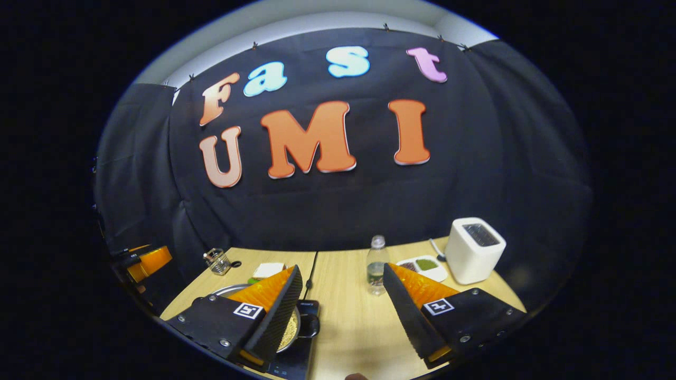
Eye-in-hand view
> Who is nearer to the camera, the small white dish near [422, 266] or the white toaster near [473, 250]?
The white toaster
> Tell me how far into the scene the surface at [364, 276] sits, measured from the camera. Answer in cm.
50.2 cm
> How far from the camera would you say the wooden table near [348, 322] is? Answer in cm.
31.6 cm
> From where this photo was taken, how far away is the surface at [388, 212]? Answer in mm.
677 mm
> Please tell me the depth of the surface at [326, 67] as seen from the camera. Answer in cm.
50.9 cm
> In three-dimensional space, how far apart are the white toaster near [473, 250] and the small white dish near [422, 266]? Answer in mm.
204 mm
